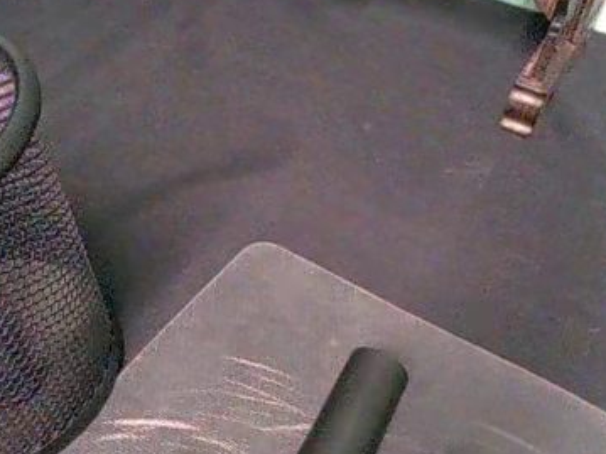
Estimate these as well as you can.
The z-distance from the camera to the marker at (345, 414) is 18.0 centimeters.
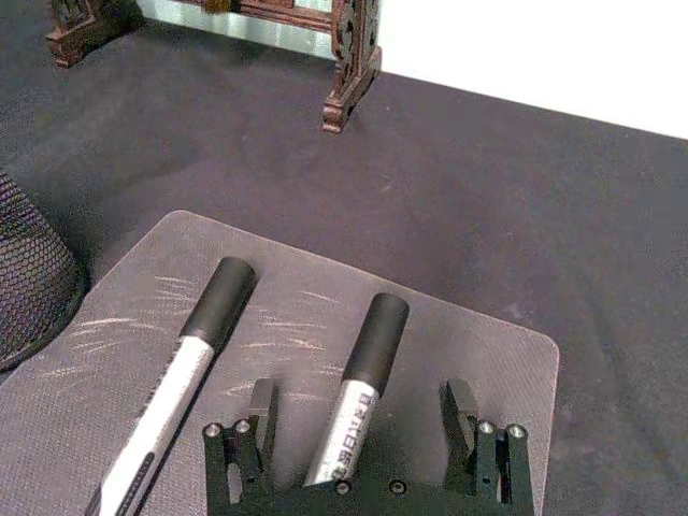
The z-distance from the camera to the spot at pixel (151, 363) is 19.7 centimeters.
